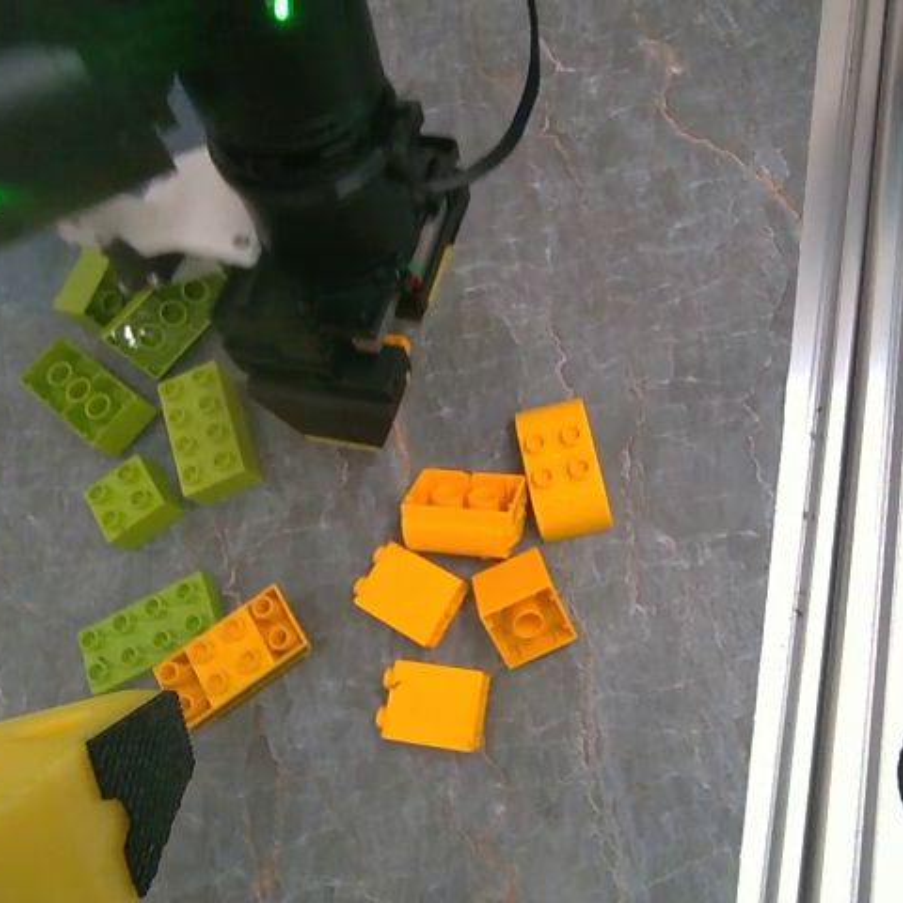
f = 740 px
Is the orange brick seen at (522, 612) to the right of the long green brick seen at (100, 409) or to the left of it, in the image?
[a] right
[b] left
[a] right
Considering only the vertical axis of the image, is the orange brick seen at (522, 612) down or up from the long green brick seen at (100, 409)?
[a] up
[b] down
[b] down
